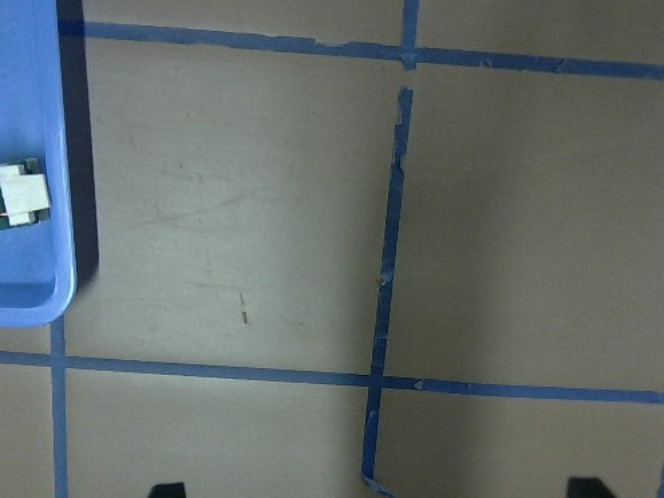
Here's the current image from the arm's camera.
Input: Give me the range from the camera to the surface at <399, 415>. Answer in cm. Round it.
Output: 48 cm.
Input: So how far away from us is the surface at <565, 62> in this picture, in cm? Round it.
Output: 42 cm.
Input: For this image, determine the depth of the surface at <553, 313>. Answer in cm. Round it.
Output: 46 cm.
